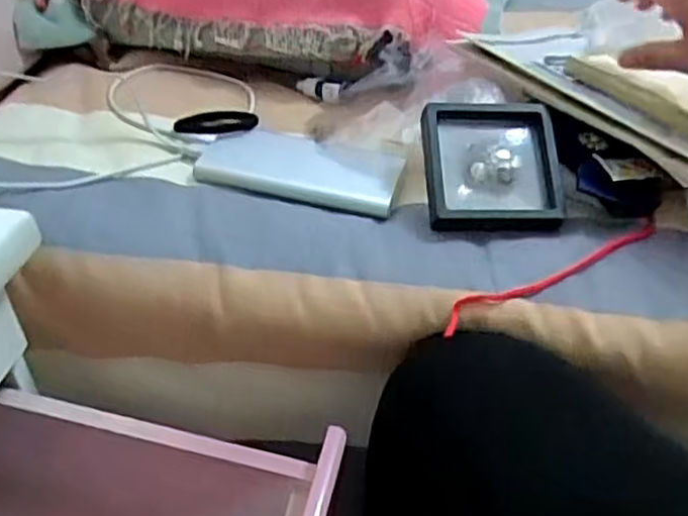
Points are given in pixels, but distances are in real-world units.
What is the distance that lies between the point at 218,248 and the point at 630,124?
28.4 cm

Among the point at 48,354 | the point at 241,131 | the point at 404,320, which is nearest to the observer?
the point at 404,320

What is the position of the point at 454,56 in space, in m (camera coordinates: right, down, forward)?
(0.086, -0.159, 0.559)

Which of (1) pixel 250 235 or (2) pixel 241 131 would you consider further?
(2) pixel 241 131

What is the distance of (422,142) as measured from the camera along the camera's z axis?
1.639 feet

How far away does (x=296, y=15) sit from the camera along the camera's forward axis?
0.604 metres

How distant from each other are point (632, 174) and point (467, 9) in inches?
8.46

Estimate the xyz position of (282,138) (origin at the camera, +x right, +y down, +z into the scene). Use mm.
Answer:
(-48, -92, 548)

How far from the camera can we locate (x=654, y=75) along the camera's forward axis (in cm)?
50.0

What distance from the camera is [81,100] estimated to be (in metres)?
0.587

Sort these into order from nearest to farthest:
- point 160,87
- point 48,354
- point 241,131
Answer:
point 48,354
point 241,131
point 160,87

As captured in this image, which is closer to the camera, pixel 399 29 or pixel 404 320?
pixel 404 320

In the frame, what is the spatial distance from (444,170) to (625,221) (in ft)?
0.413

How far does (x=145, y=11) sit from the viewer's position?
62.8 centimetres

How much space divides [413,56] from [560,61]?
0.118m

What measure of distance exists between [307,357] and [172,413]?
126 mm

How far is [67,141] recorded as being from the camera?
0.547m

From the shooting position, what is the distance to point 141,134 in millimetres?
548

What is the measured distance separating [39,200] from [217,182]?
0.120m

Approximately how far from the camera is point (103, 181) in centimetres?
50.3

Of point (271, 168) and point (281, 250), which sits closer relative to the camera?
point (281, 250)

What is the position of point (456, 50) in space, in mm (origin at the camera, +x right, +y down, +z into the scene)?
(88, -162, 557)

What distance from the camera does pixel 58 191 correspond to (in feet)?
1.593
